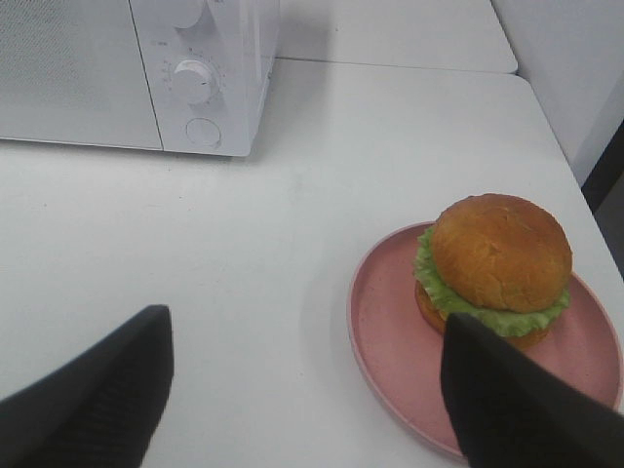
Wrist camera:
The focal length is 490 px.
remaining stroke from fingertips to the burger at pixel (x=496, y=264)	0.194 metres
lateral correction for the burger at pixel (x=496, y=264)	right
